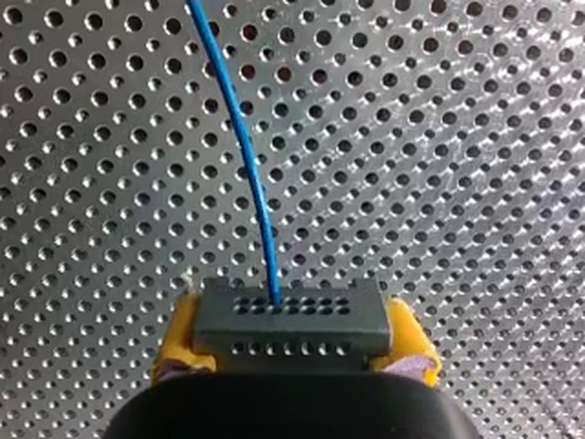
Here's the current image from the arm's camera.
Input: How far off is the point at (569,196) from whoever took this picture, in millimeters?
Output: 365 millimeters.
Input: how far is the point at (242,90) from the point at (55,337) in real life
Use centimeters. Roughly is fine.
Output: 21 centimeters.
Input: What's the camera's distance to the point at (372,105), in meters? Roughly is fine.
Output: 0.32 meters.
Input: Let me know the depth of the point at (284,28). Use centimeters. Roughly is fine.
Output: 30 centimeters.
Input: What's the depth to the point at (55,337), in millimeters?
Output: 376 millimeters.
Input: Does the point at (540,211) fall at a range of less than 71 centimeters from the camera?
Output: Yep.
